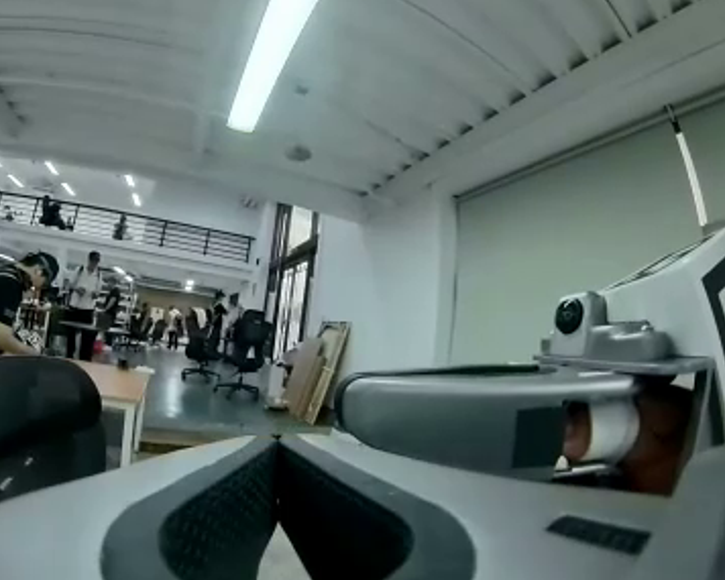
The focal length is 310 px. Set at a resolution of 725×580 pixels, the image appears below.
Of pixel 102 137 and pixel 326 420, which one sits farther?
pixel 326 420

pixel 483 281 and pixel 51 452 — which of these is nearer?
pixel 51 452

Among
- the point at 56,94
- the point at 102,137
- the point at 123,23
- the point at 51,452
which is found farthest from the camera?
the point at 102,137

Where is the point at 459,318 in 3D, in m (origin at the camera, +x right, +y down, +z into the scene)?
(0.811, 0.235, 2.631)

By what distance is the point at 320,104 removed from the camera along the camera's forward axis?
81.36 inches

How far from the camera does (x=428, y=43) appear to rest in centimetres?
154.0

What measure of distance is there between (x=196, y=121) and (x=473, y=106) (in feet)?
6.763

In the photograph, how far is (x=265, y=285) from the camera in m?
6.058

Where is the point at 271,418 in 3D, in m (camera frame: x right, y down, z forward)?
(-0.988, 1.502, 3.286)

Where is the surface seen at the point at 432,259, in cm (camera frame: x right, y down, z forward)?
(60.8, -26.0, 271.7)

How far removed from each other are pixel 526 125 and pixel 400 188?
1363 millimetres

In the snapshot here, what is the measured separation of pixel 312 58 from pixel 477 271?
1.982 metres

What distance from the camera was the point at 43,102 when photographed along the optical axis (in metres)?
1.429

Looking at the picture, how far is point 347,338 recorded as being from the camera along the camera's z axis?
143.73 inches

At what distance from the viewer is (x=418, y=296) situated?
2.793m

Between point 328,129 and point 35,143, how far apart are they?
2776mm

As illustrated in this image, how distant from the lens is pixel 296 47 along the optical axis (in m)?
1.530

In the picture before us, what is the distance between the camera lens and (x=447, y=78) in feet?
5.950

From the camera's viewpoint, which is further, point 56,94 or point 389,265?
point 389,265

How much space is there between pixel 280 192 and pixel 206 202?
12.414ft

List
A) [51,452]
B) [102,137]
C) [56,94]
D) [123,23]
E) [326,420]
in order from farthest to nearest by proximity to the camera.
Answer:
[326,420], [102,137], [56,94], [123,23], [51,452]

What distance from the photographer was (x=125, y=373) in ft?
6.255

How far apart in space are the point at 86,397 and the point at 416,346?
8.153 ft
